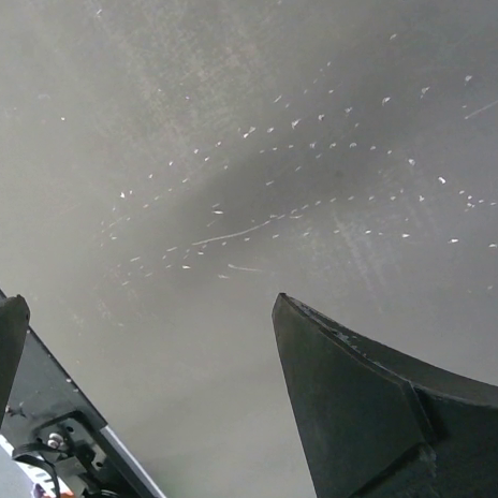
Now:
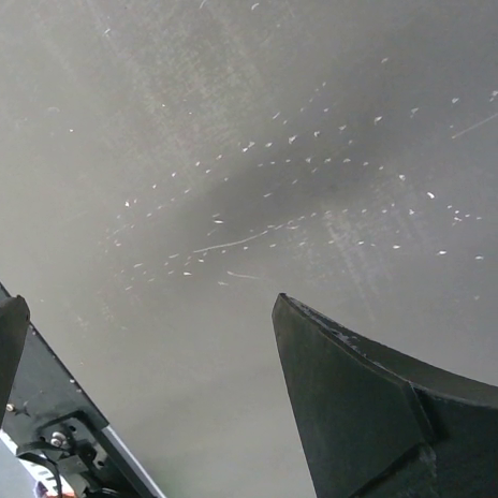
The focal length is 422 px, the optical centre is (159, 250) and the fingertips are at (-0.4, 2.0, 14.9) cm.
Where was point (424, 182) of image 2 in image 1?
[435, 167]
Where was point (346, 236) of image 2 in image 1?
[352, 225]
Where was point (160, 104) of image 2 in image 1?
[156, 89]
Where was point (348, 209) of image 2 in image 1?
[355, 197]
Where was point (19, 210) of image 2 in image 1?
[11, 204]
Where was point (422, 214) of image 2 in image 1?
[432, 200]
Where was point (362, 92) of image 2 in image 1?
[369, 72]
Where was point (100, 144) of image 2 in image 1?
[93, 132]
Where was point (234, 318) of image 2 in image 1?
[235, 313]
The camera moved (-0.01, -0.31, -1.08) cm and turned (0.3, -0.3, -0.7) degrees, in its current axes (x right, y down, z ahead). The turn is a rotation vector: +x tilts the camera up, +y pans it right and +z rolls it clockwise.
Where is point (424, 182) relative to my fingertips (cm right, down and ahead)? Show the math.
Same point in image 1: (435, 167)
Lens distortion: small
With the camera's turn undone = (435, 167) rotated by (-0.3, 0.3, 0.7) degrees = (439, 172)
Parallax in x = 439 - 424 = 15 px
Pixels from centre = 439 - 159 = 280 px
Depth = (focal length * move right - pixels from centre * move ahead) / parallax = (422 * (-0.01) - 280 * (-1.08)) / 15 = (-4.22 - (-302.4)) / 15 = 298.18 / 15 = 19.9 cm
Right of the camera = (x - centre x) * depth / focal length = (424 - 159) * 19.9 / 422 = 12.5 cm
Down from the camera = (y - centre y) * depth / focal length = (182 - 250) * 19.9 / 422 = -3.2 cm
From the fingertips = (right, down, depth) - fingertips = (12.5, -3.2, 19.9) - (-0.4, 2.0, 14.9) = (12.9, -5.2, 5.0) cm
Between the fingers? no
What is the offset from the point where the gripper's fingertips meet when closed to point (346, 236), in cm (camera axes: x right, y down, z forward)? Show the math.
Same point in image 1: (352, 225)
Lens distortion: small
With the camera's turn undone = (352, 225) rotated by (-0.3, 0.3, 0.7) degrees = (355, 230)
Parallax in x = 355 - 346 = 9 px, too small to triangulate
Estimated depth: about 22.2 cm
Right of the camera = (x - centre x) * depth / focal length = (346 - 159) * 22.2 / 422 = 9.8 cm
Down from the camera = (y - centre y) * depth / focal length = (236 - 250) * 22.2 / 422 = -0.7 cm
From the fingertips = (right, down, depth) - fingertips = (9.8, -0.7, 22.2) - (-0.4, 2.0, 14.9) = (10.2, -2.7, 7.3) cm
Between the fingers? no
